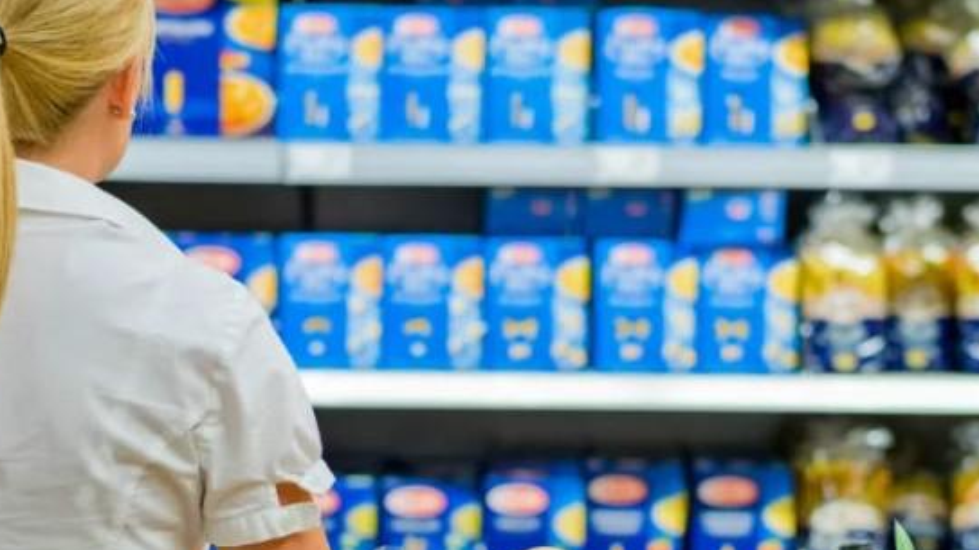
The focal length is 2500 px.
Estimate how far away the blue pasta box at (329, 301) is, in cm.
346.3
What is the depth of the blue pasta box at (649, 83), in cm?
344.7
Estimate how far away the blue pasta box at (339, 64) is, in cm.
342.2
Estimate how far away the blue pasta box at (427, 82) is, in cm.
342.4
